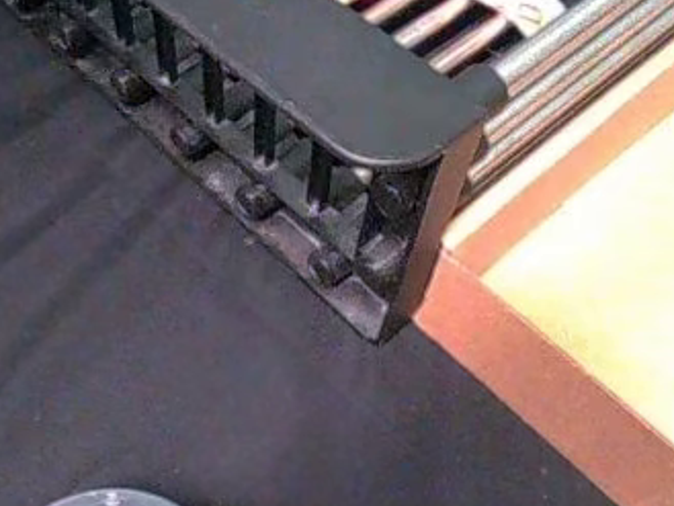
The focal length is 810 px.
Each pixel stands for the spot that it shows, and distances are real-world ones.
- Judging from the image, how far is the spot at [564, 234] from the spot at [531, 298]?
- About 2.7 cm.
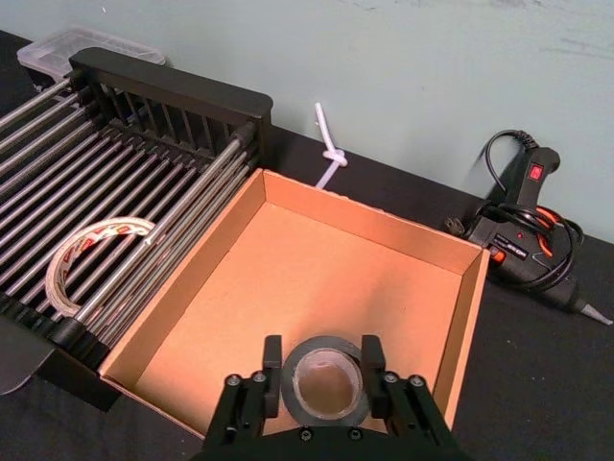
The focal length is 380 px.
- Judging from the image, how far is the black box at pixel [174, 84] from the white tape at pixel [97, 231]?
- About 14.2 cm.
